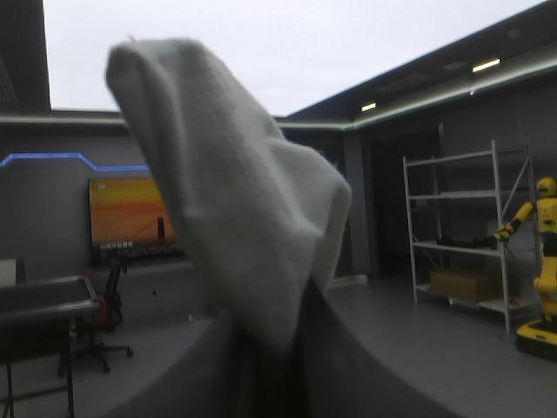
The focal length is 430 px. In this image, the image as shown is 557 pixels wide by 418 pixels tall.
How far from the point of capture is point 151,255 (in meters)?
5.123

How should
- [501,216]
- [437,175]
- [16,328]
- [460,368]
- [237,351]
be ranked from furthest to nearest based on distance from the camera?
[437,175] > [501,216] > [460,368] > [16,328] > [237,351]

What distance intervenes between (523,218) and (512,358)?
1255mm

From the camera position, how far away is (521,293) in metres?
4.475

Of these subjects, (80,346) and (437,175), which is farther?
(437,175)

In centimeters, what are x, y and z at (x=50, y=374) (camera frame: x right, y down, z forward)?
(-183.7, 153.8, 356.6)

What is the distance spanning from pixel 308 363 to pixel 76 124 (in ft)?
18.114

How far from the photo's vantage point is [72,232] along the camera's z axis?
495.4 centimetres

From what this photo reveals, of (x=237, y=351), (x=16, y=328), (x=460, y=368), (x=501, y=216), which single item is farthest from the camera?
(x=501, y=216)

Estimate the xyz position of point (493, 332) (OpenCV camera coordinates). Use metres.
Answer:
(1.990, 1.318, 3.957)

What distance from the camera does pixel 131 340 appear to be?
168.18 inches

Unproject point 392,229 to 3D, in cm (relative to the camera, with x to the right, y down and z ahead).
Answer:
(177.8, 63.9, 655.7)

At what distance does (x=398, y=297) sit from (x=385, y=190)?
1.915 m

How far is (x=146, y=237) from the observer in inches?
202.93

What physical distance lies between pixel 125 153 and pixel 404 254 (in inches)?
161.84

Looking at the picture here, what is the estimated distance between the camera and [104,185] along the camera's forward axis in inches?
200.61

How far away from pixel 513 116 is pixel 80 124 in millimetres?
4913

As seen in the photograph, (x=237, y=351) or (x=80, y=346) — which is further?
(x=80, y=346)

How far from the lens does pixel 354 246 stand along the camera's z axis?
673.3cm

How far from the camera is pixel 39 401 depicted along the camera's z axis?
3082 millimetres

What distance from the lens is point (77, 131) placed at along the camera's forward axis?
5.171 metres

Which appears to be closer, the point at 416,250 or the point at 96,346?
the point at 96,346

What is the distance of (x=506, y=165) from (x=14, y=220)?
544.7cm
